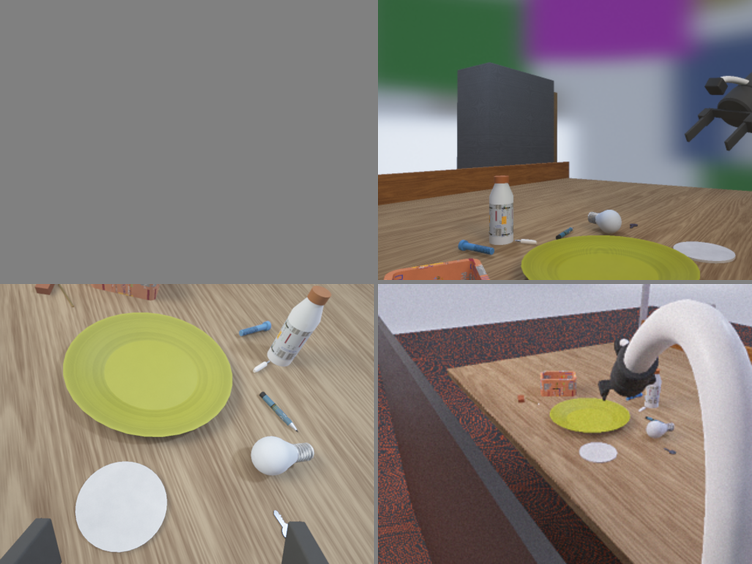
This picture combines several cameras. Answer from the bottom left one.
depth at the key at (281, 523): 30.7 centimetres.
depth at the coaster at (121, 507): 28.3 centimetres.
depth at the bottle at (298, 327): 39.8 centimetres.
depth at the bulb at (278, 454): 30.3 centimetres.
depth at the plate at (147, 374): 39.4 centimetres.
